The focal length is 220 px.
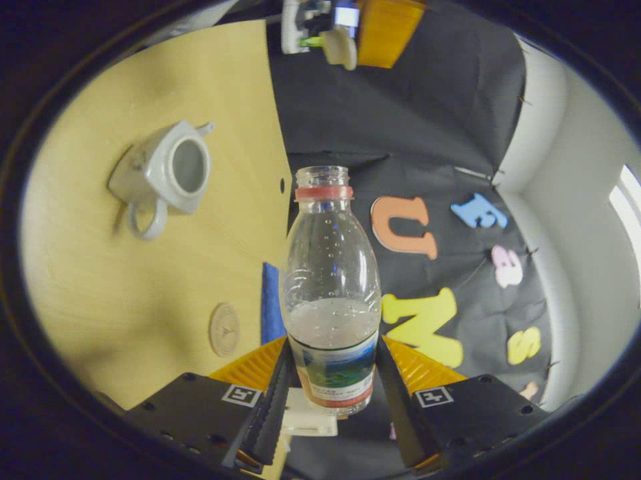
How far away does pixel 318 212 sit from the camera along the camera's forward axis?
0.319 feet

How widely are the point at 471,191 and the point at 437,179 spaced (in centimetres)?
21.1

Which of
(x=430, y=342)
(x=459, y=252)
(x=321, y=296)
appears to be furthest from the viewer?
(x=459, y=252)

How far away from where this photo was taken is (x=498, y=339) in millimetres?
492

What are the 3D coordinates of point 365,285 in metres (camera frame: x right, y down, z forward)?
(0.020, 0.023, 0.095)

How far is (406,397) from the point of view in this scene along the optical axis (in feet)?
0.194

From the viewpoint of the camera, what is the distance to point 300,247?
0.097 m

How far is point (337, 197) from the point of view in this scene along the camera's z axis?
0.314 feet

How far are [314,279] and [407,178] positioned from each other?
3.023ft

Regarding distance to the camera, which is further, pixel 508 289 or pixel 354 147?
pixel 354 147

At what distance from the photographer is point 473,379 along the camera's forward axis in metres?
0.056

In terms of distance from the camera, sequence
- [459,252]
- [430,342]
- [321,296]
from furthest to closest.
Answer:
[459,252]
[430,342]
[321,296]

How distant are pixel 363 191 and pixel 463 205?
18.78 inches

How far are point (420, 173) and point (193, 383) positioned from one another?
41.25 inches

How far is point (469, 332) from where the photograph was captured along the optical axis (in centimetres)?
52.9

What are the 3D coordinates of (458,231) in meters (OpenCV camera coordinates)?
(0.569, -0.054, 0.785)

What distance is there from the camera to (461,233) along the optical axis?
783mm

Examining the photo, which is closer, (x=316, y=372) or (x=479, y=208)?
(x=316, y=372)

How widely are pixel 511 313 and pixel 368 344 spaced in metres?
0.864

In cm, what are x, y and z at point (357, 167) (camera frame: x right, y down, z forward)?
(15.3, -35.6, 88.1)

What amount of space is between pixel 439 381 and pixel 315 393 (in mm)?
82

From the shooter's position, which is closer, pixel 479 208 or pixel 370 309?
pixel 370 309

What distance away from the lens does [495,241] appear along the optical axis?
764mm
